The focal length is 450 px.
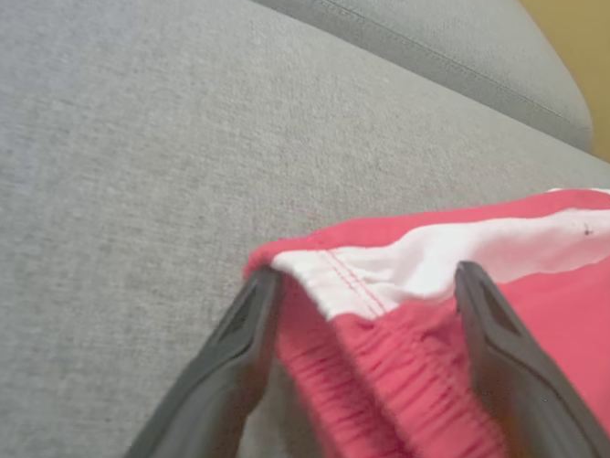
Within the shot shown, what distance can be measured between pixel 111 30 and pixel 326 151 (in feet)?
0.313

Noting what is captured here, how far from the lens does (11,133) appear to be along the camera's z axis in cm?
13.4

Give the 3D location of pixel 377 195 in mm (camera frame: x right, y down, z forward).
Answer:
(29, -14, 178)

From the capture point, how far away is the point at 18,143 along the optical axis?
133 mm

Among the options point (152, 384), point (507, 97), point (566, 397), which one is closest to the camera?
point (566, 397)

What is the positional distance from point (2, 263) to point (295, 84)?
5.62 inches

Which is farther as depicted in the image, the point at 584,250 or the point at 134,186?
the point at 584,250

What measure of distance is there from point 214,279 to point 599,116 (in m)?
0.708

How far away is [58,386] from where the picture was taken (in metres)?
0.098

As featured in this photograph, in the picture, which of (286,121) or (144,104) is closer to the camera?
(144,104)

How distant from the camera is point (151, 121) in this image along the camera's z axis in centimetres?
15.8

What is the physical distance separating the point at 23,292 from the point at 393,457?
3.49 inches

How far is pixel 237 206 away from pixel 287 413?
0.218ft

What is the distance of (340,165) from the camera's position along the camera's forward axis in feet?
0.597

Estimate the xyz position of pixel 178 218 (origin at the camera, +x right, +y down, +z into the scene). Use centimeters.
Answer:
(-3.6, -0.3, 13.5)

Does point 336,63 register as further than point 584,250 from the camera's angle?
Yes

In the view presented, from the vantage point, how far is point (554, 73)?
0.569 meters

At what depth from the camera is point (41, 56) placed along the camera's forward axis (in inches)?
6.31

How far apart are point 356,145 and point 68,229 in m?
0.118

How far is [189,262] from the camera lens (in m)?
0.127

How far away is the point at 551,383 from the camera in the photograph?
0.066 metres

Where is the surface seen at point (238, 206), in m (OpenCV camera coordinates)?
(-0.021, -0.007, 0.147)

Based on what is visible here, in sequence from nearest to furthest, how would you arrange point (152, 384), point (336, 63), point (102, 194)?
point (152, 384) → point (102, 194) → point (336, 63)
